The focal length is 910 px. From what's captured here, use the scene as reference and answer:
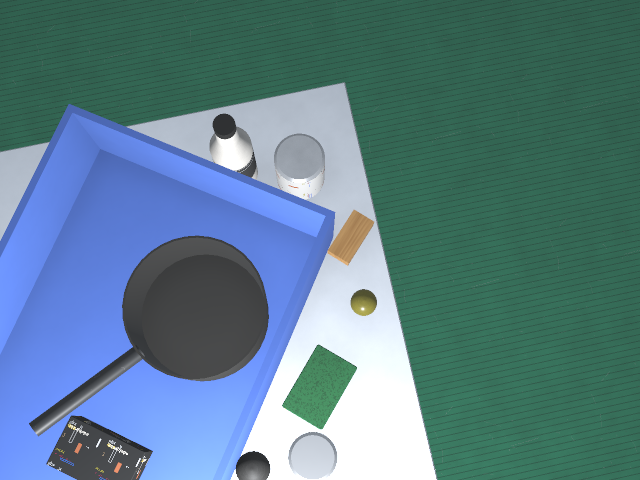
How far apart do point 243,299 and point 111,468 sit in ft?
1.005

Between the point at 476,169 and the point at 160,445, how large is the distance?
1209 millimetres

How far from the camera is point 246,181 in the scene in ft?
4.080

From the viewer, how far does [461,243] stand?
2.219 metres

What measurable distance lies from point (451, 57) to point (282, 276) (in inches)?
44.69

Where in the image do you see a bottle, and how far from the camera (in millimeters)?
[232, 147], 1246 millimeters

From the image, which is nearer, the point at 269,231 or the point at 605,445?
the point at 269,231

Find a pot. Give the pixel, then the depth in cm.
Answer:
(183,318), 136.9 cm

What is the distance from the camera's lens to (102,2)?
2344 millimetres

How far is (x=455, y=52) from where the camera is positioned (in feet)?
7.610

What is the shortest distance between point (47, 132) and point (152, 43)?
347mm

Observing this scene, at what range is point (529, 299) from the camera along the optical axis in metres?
2.192

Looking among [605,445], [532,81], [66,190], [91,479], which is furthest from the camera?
[532,81]

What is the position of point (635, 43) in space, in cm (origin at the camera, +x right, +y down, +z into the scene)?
(80.5, -50.1, 232.6)

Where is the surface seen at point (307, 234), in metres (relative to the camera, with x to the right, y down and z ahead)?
(-0.019, -0.008, 1.400)

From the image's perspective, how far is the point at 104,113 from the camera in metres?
2.283

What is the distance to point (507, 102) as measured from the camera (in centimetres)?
229.3

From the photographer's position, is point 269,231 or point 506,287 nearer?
point 269,231

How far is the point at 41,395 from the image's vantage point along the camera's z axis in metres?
1.349
